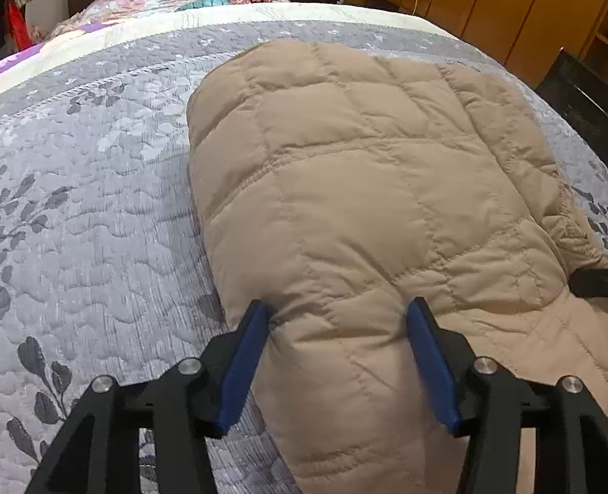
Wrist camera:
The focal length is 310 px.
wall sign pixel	wall sign not visible
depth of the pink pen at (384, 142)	pink pen not found
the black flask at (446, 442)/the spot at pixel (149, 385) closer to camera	no black flask visible
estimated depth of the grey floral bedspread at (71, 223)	19 centimeters
